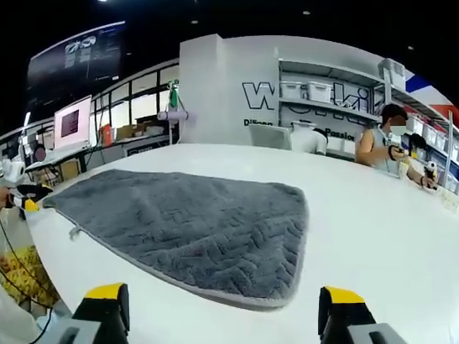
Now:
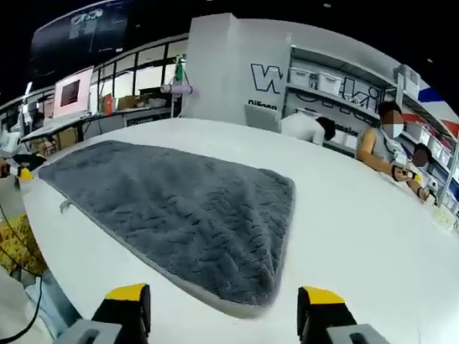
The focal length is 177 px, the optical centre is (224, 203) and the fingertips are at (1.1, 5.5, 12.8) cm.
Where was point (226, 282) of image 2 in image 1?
[246, 283]
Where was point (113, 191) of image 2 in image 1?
[123, 216]
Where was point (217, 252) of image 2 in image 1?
[236, 261]
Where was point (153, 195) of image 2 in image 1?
[166, 217]
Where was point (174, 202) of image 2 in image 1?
[187, 221]
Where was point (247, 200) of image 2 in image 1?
[260, 212]
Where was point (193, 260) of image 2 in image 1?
[211, 270]
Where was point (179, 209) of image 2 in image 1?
[194, 227]
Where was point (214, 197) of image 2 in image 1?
[228, 213]
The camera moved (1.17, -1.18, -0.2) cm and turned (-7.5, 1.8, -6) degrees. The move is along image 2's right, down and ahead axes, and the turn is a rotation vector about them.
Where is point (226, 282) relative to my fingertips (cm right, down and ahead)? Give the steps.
Match in image 1: (246, 283)
Lens distortion: too large to triangulate
Depth by eye ≈ 16.1 cm
Right of the camera ≈ 0.1 cm
Down from the camera ≈ 7.7 cm
Offset = (right, down, depth) − fingertips = (0.1, 7.7, 16.1) − (1.1, 5.5, 12.8) = (-1.0, 2.2, 3.3) cm
Between the fingers? no
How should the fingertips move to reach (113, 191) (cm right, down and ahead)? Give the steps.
Match in image 1: (123, 216)
Lens distortion: too large to triangulate
Depth by eye ≈ 27.3 cm
Right of the camera ≈ -20.0 cm
Down from the camera ≈ -2.1 cm
Offset = (right, down, depth) − fingertips = (-20.0, -2.1, 27.3) − (1.1, 5.5, 12.8) = (-21.1, -7.6, 14.5) cm
Between the fingers? no
